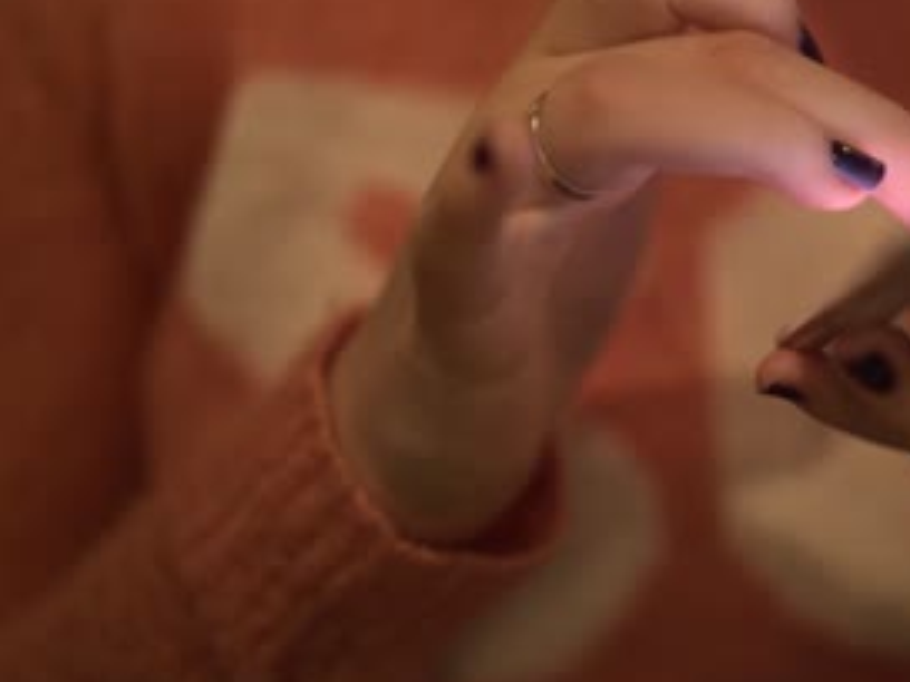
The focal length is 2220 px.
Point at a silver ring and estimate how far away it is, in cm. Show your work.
Position in the image: (550, 165)
Edges: (530, 108), (573, 198)
Span in pixels = sqrt((573 - 530)**2 + (198 - 108)**2) = 100 px
True span ~ 2.0 cm
Depth = focal length * true span / span in pixels = 2220 * 2.0 / 100 = 44.4 cm
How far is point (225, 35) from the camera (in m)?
0.585
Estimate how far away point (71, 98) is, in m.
0.576
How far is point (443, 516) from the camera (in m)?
0.507
